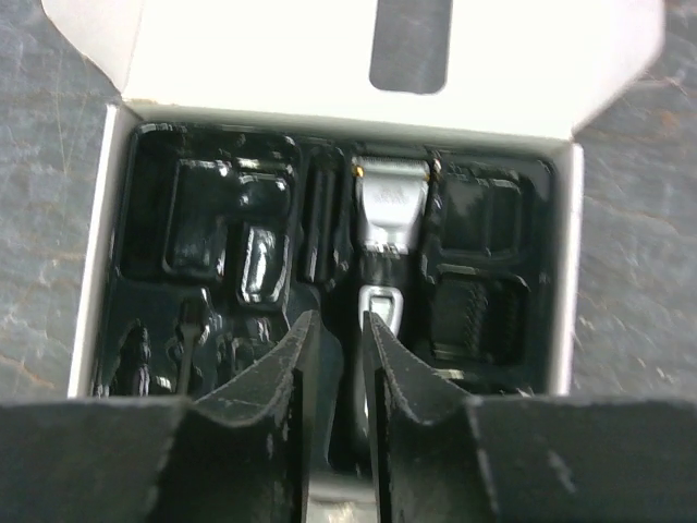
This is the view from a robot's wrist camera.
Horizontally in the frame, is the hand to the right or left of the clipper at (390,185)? left
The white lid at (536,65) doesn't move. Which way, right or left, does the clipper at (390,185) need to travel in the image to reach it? right
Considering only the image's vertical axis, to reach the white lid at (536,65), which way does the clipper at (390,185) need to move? up
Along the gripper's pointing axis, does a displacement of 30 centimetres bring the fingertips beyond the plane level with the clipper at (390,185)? yes
